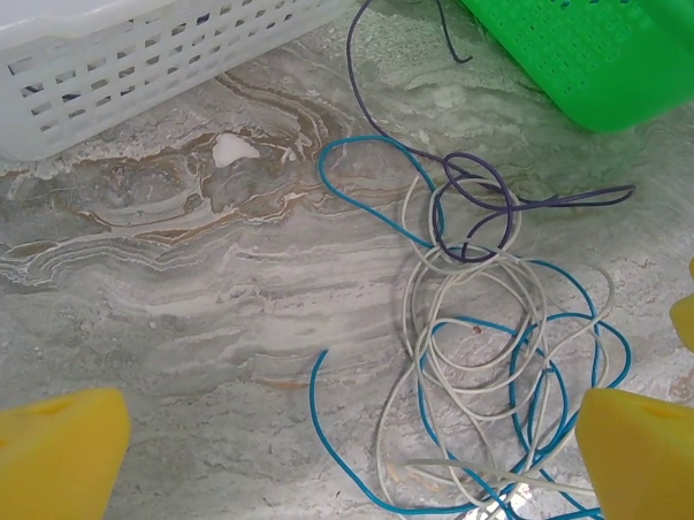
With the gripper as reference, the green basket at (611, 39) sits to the right.
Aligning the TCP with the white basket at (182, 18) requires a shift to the left.
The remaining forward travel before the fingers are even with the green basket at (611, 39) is 7.0 inches.
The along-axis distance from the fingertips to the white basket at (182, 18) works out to 4.0 inches.
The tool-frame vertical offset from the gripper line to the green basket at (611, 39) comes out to 2.7 inches up.
